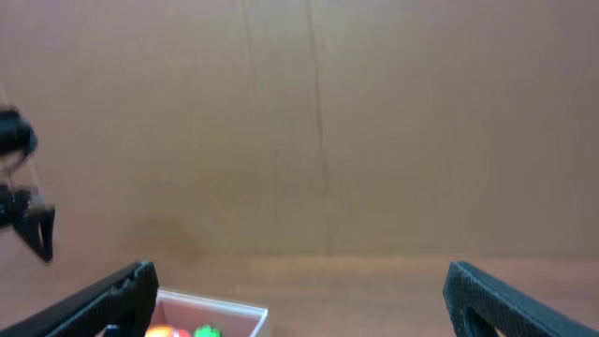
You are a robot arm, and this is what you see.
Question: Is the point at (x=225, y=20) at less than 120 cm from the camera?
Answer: Yes.

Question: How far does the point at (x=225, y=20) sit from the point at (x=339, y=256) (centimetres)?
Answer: 55.2 cm.

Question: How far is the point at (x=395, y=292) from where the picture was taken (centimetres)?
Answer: 53.5 cm.

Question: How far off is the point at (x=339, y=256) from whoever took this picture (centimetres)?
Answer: 67.3 cm.

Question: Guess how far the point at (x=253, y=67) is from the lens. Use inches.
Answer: 24.4 in.

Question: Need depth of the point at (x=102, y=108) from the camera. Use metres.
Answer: 0.729 m.

